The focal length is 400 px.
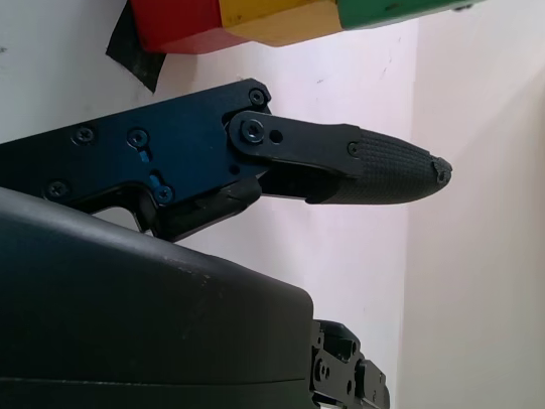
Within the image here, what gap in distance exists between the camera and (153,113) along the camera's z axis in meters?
0.084

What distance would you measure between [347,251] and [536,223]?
0.271m

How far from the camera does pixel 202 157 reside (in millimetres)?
85

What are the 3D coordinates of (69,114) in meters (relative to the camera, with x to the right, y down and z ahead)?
(-0.076, -0.034, 0.148)

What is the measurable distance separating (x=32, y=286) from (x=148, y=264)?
1.6 centimetres

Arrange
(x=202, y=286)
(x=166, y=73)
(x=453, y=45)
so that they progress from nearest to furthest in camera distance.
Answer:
(x=202, y=286)
(x=166, y=73)
(x=453, y=45)

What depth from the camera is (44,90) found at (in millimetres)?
141

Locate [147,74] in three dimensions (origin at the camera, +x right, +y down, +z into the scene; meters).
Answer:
(-0.057, -0.060, 0.180)

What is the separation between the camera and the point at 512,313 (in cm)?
44.9

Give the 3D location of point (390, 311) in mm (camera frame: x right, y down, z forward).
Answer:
(143, 130, 479)

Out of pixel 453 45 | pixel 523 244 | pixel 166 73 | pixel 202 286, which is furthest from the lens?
pixel 453 45

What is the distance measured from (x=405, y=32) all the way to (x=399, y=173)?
615mm

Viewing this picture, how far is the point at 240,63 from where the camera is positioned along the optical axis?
0.242 metres

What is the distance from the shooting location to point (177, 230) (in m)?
0.085

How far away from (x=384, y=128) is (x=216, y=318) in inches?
18.23

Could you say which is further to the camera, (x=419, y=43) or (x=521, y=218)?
(x=419, y=43)

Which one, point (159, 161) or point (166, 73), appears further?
point (166, 73)

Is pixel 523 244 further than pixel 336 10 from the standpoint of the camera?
Yes

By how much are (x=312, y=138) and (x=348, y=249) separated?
0.968 feet

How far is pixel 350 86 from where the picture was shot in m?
0.398

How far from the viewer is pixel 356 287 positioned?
1.270ft

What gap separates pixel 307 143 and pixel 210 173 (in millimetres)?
24

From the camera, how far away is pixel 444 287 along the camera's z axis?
49.9 cm
